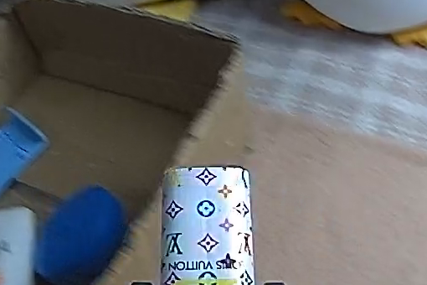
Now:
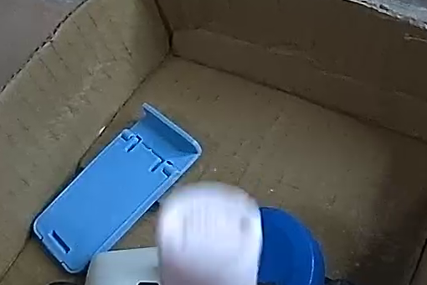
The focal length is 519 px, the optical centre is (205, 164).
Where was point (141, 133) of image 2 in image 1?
[7, 130]
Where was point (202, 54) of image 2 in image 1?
[60, 70]
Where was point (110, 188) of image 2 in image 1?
out of view
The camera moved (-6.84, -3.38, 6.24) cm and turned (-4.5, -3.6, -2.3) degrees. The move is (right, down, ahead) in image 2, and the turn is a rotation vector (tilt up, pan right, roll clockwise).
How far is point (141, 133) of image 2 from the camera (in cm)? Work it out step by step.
In image 1: (7, 130)
Lens distortion: too large to triangulate
Estimated depth ≈ 23.4 cm
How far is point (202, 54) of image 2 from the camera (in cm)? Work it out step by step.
In image 1: (60, 70)
Lens distortion: too large to triangulate
Estimated depth ≈ 25.8 cm
